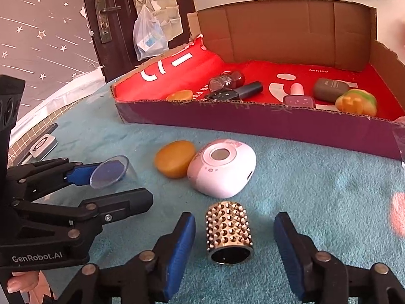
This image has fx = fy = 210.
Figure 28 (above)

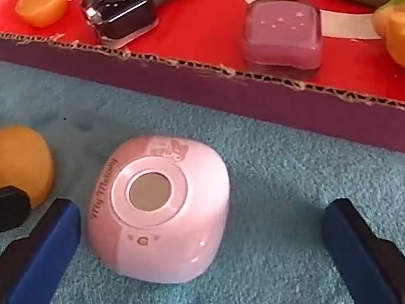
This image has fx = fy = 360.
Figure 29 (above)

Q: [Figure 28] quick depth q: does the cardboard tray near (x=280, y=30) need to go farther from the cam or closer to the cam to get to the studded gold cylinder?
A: Closer.
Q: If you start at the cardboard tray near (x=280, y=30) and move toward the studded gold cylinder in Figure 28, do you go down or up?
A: Down.
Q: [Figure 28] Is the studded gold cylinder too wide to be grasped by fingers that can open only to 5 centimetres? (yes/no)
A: No.
